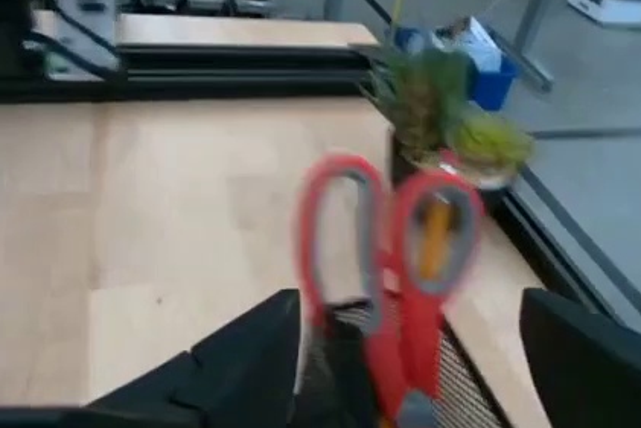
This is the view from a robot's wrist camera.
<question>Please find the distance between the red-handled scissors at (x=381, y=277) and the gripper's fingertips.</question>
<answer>It's 70 millimeters.</answer>
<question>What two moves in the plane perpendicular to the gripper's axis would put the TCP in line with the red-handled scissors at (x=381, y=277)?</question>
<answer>Shift 3 millimeters left and 25 millimeters down.</answer>
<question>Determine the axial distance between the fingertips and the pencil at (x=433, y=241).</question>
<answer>Approx. 74 millimeters.</answer>
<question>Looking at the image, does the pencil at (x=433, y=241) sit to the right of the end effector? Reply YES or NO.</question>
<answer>YES</answer>
